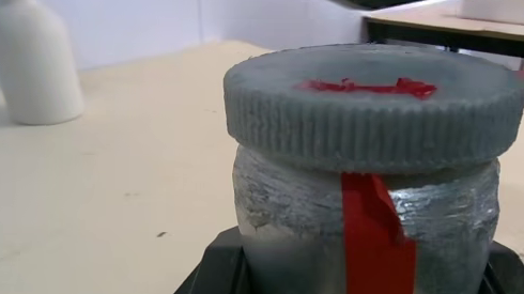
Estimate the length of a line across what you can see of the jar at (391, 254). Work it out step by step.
Actual span ≈ 4.0 cm
Opposite edges: (245, 254), (487, 254)
Span in the image = 487 − 245 = 242 px
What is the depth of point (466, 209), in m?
0.061
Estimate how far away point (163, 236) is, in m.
0.288
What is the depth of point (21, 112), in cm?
45.2
